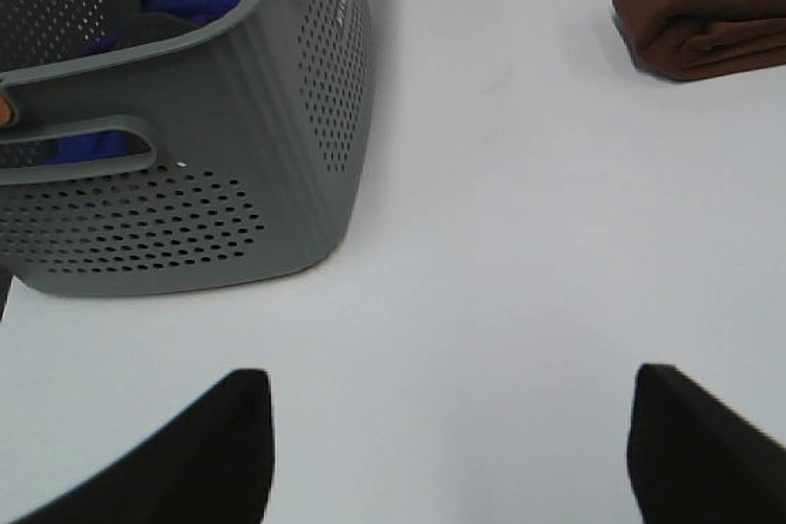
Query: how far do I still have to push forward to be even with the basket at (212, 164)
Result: about 26.6cm
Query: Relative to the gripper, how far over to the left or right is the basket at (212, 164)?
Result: 12.4cm left
